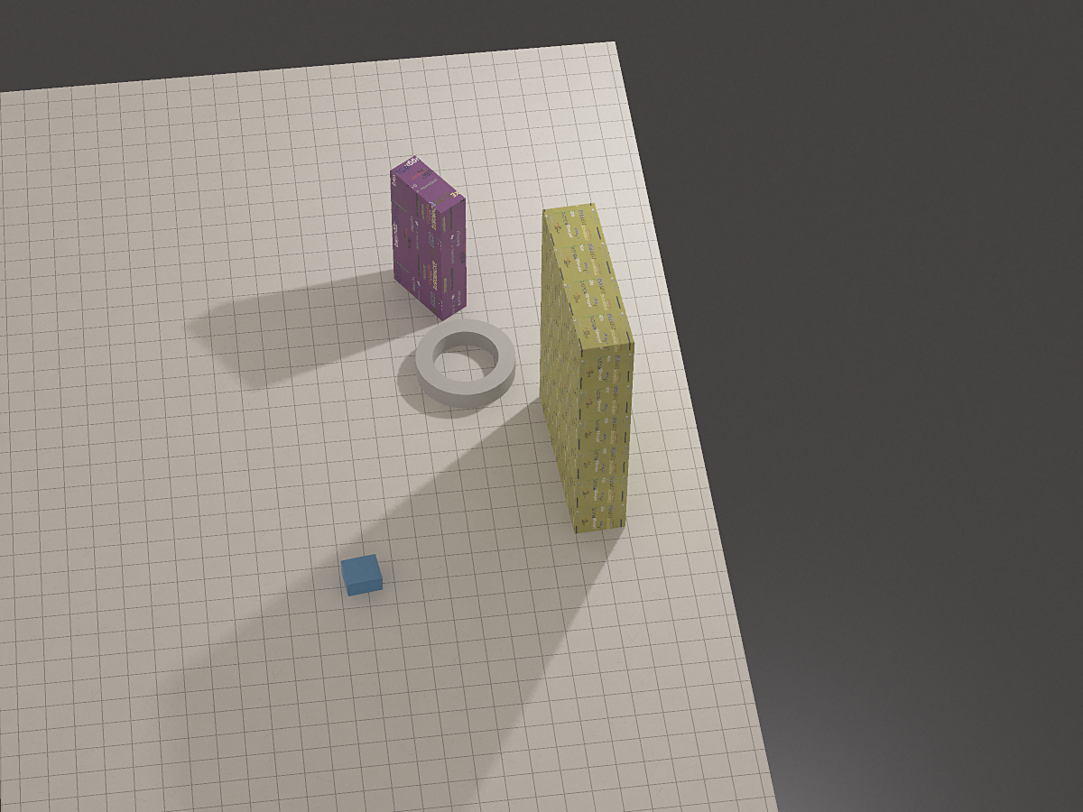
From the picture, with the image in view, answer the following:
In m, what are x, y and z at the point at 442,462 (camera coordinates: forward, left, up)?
(3.498, 0.111, -0.063)

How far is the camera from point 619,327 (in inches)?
126.67

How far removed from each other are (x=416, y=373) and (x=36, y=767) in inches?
25.87

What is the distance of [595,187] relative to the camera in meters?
3.776

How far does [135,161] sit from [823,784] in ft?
3.846

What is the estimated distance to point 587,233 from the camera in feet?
10.836

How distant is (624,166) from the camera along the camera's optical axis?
3.799m

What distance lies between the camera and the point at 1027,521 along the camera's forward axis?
425.7 cm

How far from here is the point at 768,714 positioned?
4048 mm

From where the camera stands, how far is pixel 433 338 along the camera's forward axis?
358.4cm

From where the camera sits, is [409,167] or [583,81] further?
[583,81]

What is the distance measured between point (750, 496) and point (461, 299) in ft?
2.590

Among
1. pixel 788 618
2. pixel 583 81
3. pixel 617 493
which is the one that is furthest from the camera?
pixel 788 618

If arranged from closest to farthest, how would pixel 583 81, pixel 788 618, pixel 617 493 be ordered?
pixel 617 493, pixel 583 81, pixel 788 618

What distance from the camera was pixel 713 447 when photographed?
433.5 centimetres

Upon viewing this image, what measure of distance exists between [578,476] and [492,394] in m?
0.229

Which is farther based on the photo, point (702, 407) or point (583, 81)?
point (702, 407)

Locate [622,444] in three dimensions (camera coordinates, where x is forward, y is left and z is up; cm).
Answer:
(332.9, -8.6, -4.1)

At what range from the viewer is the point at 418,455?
11.497ft

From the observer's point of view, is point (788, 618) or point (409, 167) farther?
point (788, 618)

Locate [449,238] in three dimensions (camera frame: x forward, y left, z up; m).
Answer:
(3.537, 0.104, 0.190)

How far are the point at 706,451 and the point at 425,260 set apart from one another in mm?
860

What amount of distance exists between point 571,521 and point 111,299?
2.064ft
